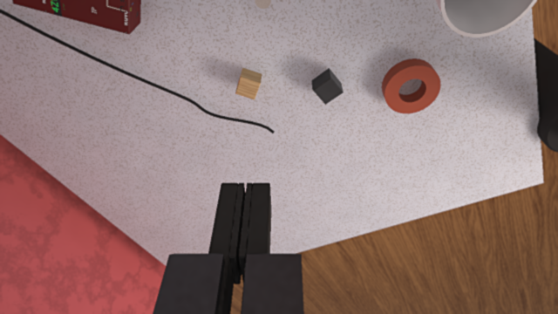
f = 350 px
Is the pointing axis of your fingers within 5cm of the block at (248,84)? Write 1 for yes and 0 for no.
0
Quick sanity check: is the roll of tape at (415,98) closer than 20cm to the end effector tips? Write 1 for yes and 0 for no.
0
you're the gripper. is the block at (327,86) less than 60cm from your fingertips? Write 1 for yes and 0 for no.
1
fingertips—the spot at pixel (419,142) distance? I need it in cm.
Approximately 40.9cm
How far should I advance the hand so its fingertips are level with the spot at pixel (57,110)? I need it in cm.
Approximately 29.6cm
